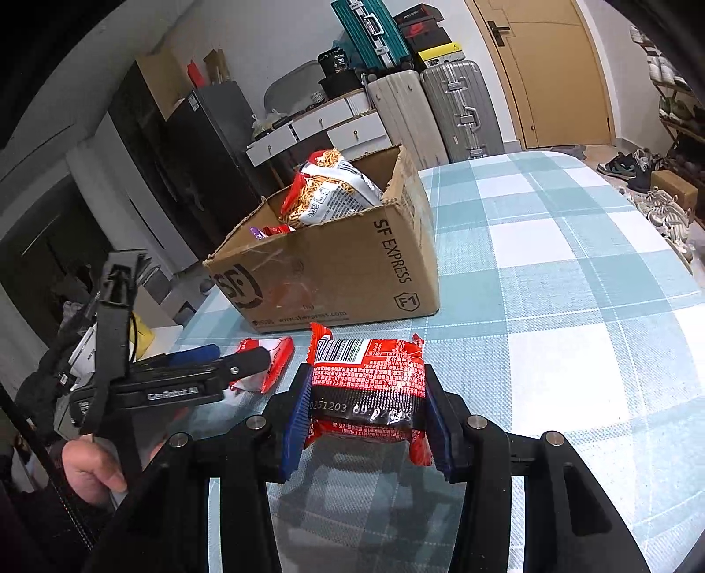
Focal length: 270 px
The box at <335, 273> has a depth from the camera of 185 mm.
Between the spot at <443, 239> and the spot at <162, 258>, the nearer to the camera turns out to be the spot at <443, 239>.
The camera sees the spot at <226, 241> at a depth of 252 mm.
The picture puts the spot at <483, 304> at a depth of 187 mm.
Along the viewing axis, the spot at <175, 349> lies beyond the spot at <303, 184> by 223 mm.
